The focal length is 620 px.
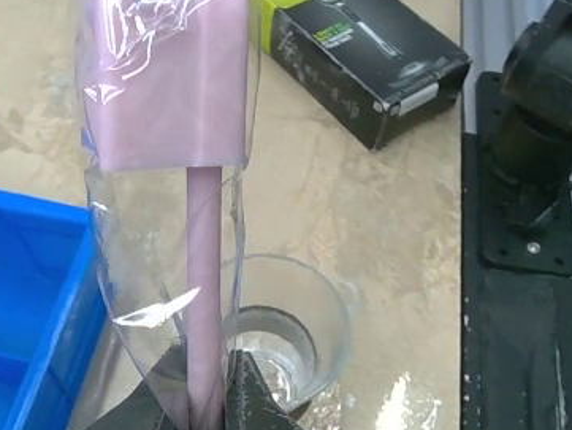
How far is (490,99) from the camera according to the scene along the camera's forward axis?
21.71 inches

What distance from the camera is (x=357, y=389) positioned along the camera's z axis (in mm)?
400

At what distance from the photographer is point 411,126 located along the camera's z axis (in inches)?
20.66

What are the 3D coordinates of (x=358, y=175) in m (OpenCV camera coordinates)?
(0.057, -0.031, 0.503)

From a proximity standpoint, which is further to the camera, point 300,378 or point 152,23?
point 300,378

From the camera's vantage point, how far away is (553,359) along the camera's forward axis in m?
0.419

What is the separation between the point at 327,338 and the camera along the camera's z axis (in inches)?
12.69

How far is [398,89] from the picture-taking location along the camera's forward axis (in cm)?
48.7

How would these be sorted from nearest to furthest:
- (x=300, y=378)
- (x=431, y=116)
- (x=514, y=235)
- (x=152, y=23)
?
(x=152, y=23), (x=300, y=378), (x=514, y=235), (x=431, y=116)

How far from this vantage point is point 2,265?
0.421 m

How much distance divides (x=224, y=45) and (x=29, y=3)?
0.587m

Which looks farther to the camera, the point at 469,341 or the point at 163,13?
the point at 469,341

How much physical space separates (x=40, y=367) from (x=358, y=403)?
200mm

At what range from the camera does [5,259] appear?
1.357ft

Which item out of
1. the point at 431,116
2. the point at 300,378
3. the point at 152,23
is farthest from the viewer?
the point at 431,116

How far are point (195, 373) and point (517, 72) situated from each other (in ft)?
1.201

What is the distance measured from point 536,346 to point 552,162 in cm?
13.3

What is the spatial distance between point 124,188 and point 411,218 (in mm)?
412

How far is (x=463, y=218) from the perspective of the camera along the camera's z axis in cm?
48.4

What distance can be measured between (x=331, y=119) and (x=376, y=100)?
61mm

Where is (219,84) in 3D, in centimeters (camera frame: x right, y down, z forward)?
(-0.9, -1.8, 8.5)

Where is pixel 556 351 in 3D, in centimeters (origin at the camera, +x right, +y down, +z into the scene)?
(18.3, 9.3, 42.1)

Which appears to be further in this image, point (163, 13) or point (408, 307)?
point (408, 307)
